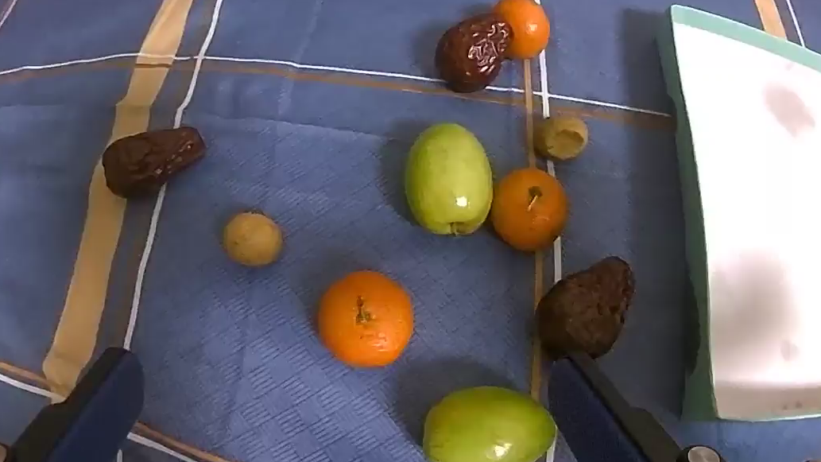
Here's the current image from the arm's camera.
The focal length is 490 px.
Q1. Robot gripper fingers open to 3 inches: is the large orange at (366, 310) too wide to fit between them?
A1. No.

Q2. Given that the wrinkled brown fruit at (582, 310) won't move, must the large orange at (366, 310) go left or right to reach it?
A2. Right.

Q3. How must the green fruit at (482, 432) translate in the camera frame (left/right, up/down, forward/back) to arrive where the wrinkled brown fruit at (582, 310) is? (Unit: inches)
A3. Right by 1.8 inches, up by 1.6 inches, forward by 0.6 inches.

Q4. To land on the large orange at (366, 310), should the green fruit at (482, 432) move up or down on screen?
A4. Up.

